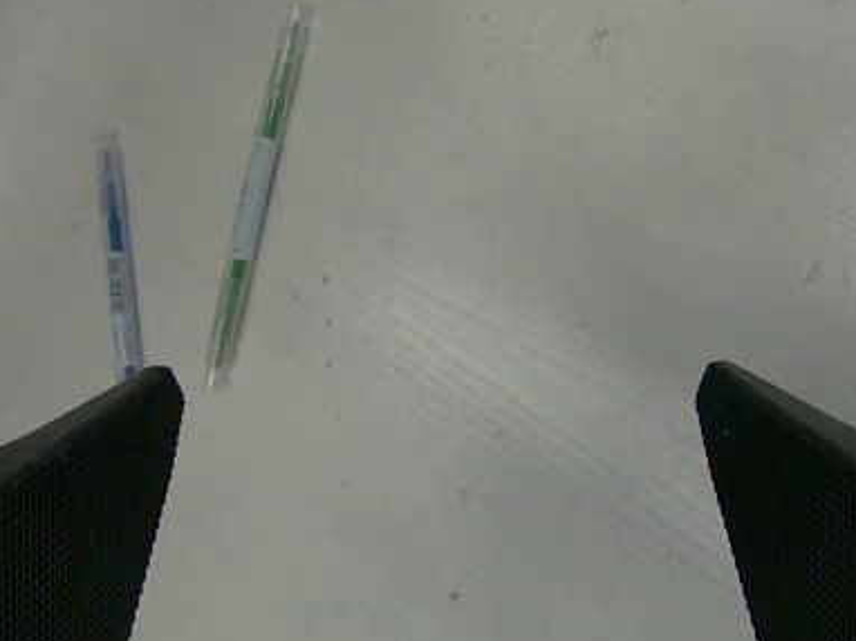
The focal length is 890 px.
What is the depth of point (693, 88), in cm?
27.6
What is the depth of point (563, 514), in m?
0.29
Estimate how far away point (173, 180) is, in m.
0.37
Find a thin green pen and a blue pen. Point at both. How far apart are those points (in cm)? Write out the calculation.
Thin green pen: at (254, 202), depth ≈ 34.8 cm
Blue pen: at (108, 153), depth ≈ 38.3 cm
Difference in the image plane ≈ 7.5 cm
Depth difference = 38.3 − 34.8 = 3.5 cm
Total distance = √(difference in the image plane² + depth difference²) = √(7.5² + 3.5²) = 8.3 cm
